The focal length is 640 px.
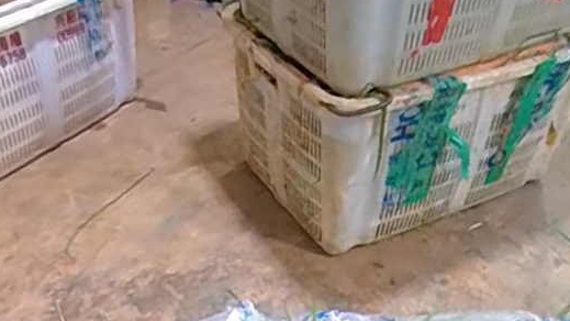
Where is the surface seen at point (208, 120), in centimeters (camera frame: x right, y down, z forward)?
(-19.7, -10.3, 165.1)

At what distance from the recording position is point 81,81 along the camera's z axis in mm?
1484

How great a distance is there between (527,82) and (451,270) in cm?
38.3

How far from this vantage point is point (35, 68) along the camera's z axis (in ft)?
4.469

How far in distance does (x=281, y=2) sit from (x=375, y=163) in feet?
1.047

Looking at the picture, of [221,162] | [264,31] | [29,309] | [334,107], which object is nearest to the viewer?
[334,107]

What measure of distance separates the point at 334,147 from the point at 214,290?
34.6cm

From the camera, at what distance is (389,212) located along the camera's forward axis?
1.234 meters

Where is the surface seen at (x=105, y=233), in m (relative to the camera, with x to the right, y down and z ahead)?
(-0.362, 0.148, 1.304)

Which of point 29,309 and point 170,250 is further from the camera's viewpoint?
point 170,250

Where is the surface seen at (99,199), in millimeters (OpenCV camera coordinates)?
(-398, 84, 1383)

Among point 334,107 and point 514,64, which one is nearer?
point 334,107

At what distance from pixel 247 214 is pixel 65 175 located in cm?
43.3

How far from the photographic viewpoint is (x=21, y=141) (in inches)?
56.37

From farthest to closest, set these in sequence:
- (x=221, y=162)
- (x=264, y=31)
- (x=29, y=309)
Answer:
(x=221, y=162)
(x=264, y=31)
(x=29, y=309)

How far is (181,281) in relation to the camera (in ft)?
3.936

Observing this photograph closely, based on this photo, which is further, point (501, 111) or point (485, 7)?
point (501, 111)

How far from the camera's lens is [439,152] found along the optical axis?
118.6 centimetres

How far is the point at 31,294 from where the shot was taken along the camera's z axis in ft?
3.747

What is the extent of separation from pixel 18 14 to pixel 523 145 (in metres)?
1.052

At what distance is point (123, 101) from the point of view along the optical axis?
1659 mm

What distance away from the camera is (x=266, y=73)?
46.97 inches

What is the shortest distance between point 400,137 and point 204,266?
17.39 inches
